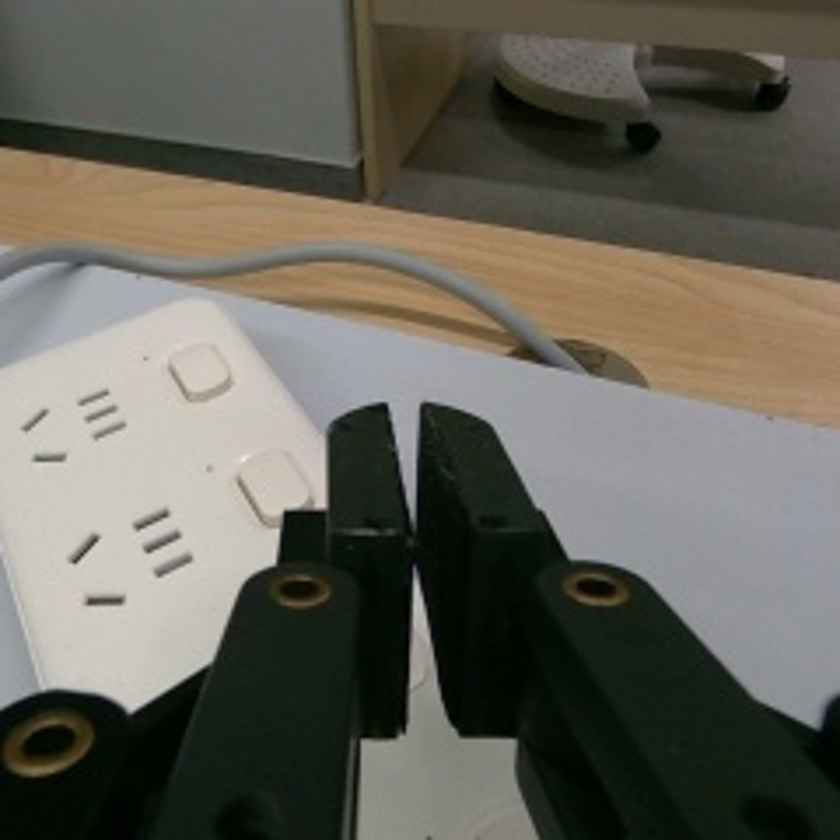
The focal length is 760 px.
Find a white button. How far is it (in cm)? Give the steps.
Pixel: (274, 488)
Opposite edges: (251, 499), (299, 470)
Size in the image = sqrt((299 - 251)^2 + (499 - 470)^2) = 56 px
Actual size ≈ 1.2 cm
Distance from the camera = focal length * actual size / size in the image = 760 * 1.2 / 56 = 16.3 cm
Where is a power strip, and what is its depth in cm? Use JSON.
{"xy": [145, 439], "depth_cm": 17.1}
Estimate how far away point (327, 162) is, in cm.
143.2
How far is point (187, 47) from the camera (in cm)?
134.8
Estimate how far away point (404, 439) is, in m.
0.205
